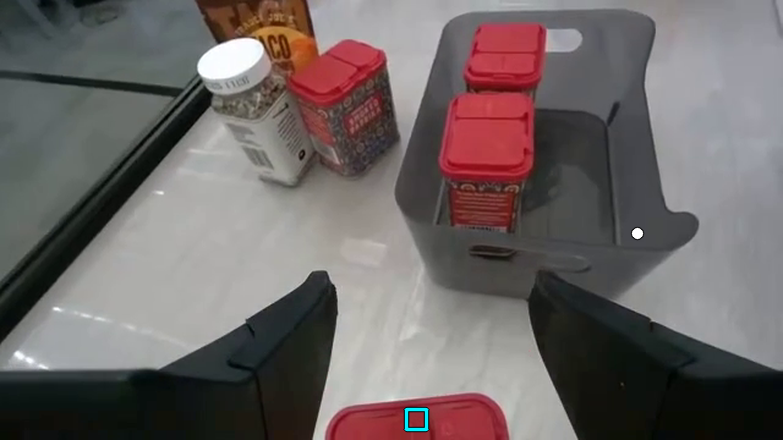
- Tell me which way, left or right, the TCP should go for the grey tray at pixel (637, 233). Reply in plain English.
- Right for the grey tray at pixel (637, 233).
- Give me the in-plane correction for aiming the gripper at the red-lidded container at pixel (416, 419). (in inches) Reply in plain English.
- Go 0.1 in to the left and 2.2 in down.
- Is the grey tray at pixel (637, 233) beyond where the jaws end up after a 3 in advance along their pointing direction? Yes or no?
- yes
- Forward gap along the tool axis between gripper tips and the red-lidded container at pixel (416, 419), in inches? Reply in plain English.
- About 0.4 in.
